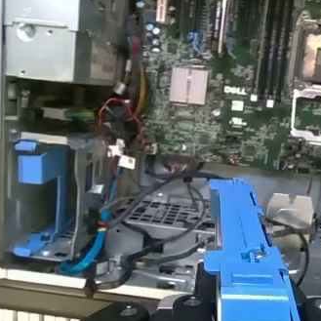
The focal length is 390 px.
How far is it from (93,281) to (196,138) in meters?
0.22

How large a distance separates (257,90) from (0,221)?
31.8cm

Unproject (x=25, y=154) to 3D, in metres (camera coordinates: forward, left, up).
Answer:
(0.389, 0.128, 0.006)

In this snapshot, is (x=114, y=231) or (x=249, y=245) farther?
(x=114, y=231)

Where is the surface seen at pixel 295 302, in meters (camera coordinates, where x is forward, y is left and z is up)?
(0.106, -0.038, -0.041)

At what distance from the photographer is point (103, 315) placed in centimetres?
10.9

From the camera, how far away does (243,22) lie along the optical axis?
0.46 metres

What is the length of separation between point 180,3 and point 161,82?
0.10 m

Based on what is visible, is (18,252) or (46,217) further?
(46,217)

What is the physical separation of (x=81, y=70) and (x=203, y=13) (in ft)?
0.60

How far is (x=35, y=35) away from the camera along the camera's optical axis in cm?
35.7

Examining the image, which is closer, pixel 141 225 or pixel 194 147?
pixel 141 225

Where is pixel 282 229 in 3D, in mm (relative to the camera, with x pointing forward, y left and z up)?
(395, -128, -73)

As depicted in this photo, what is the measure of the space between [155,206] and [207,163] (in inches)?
3.45

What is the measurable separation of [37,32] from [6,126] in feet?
0.31

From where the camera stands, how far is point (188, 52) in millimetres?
479

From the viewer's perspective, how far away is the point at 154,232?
443 millimetres

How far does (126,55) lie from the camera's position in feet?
1.62

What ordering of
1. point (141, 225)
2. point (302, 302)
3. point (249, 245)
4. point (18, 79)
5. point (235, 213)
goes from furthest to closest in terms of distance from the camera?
1. point (141, 225)
2. point (18, 79)
3. point (235, 213)
4. point (249, 245)
5. point (302, 302)

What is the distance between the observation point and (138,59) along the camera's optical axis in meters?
0.42

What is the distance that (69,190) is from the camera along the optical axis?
44.7 cm

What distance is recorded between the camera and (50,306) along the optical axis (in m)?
0.40

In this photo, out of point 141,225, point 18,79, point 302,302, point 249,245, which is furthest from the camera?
point 141,225
